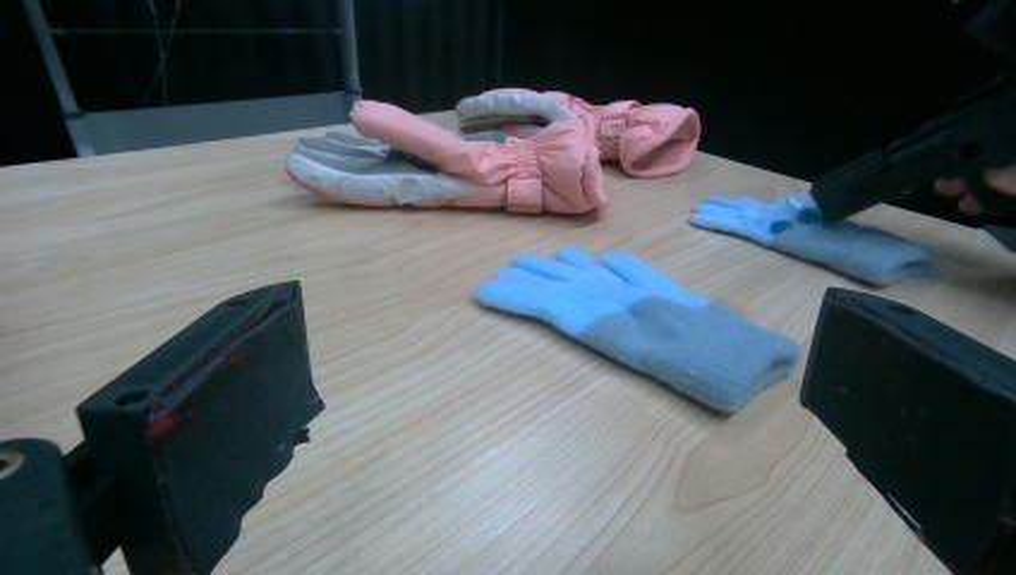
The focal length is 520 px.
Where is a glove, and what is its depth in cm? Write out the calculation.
Location: (607, 300)
Edge pixels: (513, 259), (779, 380)
Apparent span = sqrt((779 - 513)^2 + (380 - 259)^2) = 292 px
True span ≈ 13.2 cm
Depth = focal length * true span / apparent span = 520 * 13.2 / 292 = 23.5 cm
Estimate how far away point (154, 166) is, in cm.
39.2
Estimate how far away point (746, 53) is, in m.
0.748
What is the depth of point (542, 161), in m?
0.323
